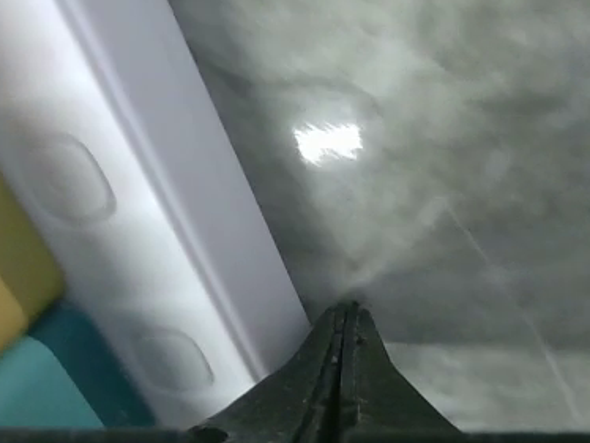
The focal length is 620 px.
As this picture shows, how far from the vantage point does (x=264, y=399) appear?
9.0 centimetres

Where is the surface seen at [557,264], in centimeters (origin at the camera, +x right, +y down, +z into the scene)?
(5.5, 0.9, 12.5)

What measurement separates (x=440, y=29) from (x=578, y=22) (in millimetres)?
24

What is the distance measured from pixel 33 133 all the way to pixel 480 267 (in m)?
0.091

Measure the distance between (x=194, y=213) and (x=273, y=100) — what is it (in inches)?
1.13

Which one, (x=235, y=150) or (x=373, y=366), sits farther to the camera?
(x=235, y=150)

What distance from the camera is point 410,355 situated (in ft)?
0.490

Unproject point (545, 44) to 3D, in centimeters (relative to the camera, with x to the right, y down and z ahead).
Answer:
(4.4, -3.1, 10.6)

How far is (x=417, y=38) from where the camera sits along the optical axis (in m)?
0.112

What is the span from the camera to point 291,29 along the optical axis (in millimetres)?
119

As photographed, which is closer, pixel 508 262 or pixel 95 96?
pixel 95 96

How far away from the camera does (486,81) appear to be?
0.368 ft

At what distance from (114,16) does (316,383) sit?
0.069m

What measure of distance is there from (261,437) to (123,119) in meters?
0.059

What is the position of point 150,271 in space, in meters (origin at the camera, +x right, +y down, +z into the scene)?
(-0.027, 0.010, 0.121)

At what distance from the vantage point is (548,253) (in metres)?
0.125

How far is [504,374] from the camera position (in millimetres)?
144

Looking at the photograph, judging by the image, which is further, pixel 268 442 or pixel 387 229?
pixel 387 229

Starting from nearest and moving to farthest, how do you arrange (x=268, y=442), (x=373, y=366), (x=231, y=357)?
(x=268, y=442)
(x=373, y=366)
(x=231, y=357)

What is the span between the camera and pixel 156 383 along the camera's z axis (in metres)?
0.139

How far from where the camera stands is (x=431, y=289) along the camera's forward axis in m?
0.138

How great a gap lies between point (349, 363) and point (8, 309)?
0.210 ft

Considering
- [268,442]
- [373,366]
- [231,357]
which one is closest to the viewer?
[268,442]
